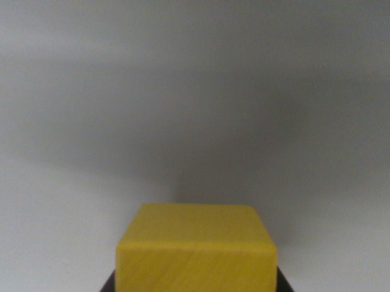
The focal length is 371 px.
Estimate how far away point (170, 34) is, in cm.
14.7
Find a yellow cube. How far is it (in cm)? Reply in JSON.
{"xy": [196, 246], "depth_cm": 9.9}
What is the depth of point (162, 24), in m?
0.147
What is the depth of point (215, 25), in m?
0.147
